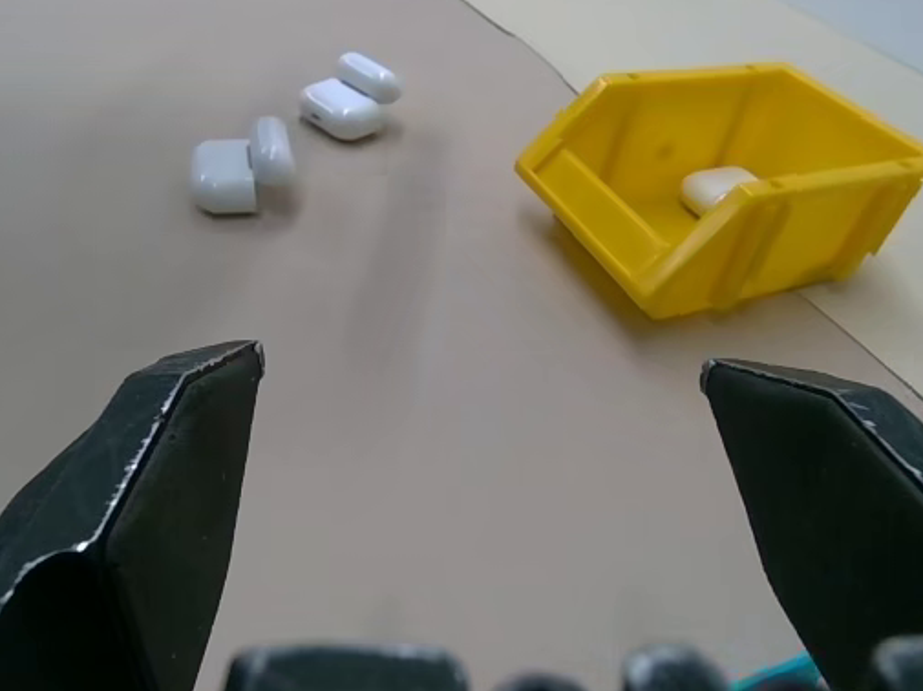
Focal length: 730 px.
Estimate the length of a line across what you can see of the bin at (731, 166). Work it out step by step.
Real size ≈ 14.6 cm
Edge pixels: (644, 73), (836, 279)
Size in the image = √((836 - 644)² + (279 - 73)²) = 282 px
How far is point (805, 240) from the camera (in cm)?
33.6
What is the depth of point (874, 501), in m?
0.068
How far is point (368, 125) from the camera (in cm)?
42.1
